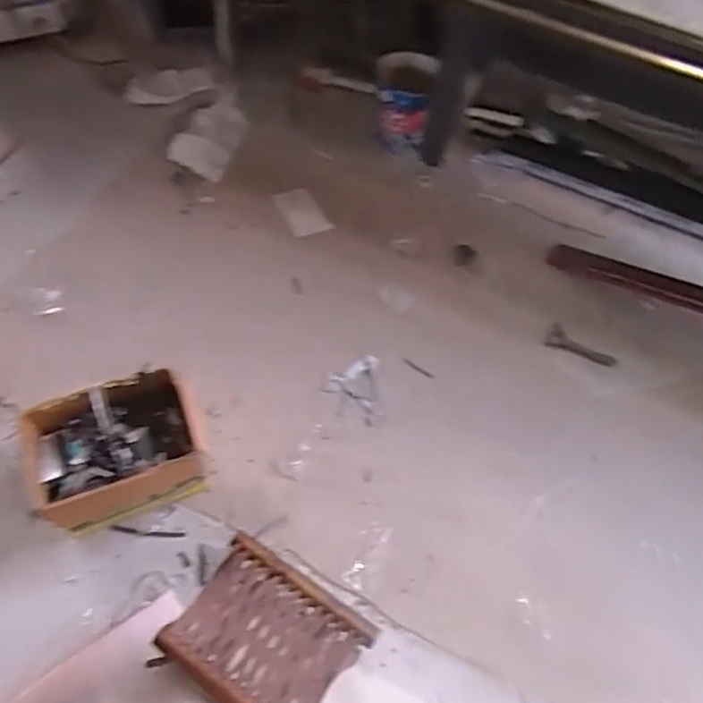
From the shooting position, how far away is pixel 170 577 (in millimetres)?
1334

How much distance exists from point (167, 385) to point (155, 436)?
0.398 ft

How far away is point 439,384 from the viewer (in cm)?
168.9

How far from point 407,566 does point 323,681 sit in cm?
40.7

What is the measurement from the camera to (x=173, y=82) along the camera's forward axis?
7.310 feet

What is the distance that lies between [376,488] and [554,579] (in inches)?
18.78

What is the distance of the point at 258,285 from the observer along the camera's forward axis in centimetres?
184.4

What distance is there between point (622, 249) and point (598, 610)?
1137 mm

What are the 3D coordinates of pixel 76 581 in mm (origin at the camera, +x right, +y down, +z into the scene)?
(-606, 508, 1314)

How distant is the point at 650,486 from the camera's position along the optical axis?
1.565 m

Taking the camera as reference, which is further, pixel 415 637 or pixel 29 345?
pixel 29 345

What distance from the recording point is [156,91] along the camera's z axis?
2.203 m

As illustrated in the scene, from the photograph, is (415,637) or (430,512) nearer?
(415,637)

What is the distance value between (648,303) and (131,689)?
66.51 inches

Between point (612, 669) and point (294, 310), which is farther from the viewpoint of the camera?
point (294, 310)

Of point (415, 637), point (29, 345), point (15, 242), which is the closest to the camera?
point (415, 637)

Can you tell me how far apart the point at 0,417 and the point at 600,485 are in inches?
61.00

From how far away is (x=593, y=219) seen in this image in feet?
6.590

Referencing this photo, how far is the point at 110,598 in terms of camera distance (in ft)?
4.223

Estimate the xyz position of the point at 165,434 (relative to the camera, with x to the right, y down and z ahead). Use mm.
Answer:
(-420, 186, 1344)

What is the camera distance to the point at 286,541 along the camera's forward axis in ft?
4.581

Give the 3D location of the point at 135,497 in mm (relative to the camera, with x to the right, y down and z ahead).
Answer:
(-468, 317, 1291)

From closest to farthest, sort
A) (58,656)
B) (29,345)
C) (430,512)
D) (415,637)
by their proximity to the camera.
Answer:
(58,656) < (415,637) < (430,512) < (29,345)
